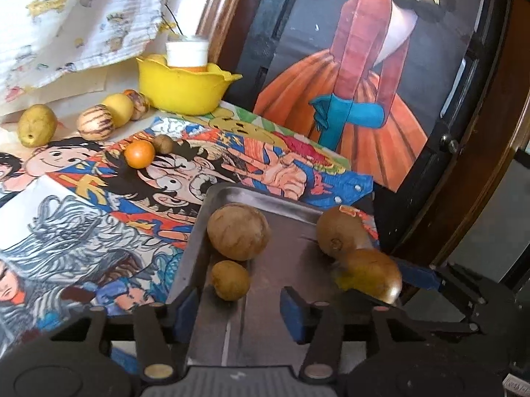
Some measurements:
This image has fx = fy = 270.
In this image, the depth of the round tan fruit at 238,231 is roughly 21.3 centimeters.
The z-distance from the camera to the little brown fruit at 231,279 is 18.6 centimeters.
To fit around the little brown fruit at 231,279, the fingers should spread 2.8 centimeters.
